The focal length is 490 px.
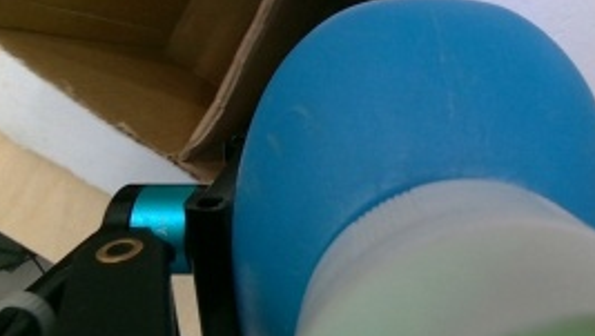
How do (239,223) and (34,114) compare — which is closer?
(239,223)

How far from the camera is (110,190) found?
1.326 feet

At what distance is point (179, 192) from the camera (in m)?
0.113

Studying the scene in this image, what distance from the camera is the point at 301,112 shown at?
3.73 inches

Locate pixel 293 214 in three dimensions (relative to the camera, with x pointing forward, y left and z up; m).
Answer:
(0.089, 0.000, -0.008)

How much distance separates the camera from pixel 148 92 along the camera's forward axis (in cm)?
26.1

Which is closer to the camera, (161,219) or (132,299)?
(132,299)

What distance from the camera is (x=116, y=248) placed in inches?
3.71

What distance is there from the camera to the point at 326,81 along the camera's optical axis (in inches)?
3.74

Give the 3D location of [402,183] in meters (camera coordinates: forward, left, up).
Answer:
(0.082, -0.018, -0.003)

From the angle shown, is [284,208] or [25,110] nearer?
[284,208]

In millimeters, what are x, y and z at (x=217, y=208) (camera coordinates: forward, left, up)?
(103, 16, -8)

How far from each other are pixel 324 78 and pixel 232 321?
56 millimetres

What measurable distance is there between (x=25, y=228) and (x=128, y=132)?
0.290 meters

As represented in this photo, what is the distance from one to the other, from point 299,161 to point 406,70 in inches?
1.06

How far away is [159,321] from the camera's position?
0.075 m

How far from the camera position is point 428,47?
0.093 metres

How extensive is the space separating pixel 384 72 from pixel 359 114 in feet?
0.033

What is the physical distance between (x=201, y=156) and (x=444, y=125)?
13.3 centimetres

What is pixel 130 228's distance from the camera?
0.106 m

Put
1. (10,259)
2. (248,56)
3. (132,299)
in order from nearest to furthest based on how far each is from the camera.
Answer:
1. (132,299)
2. (248,56)
3. (10,259)

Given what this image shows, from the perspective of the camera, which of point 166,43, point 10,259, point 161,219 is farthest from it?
point 10,259

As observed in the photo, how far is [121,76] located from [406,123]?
0.210m
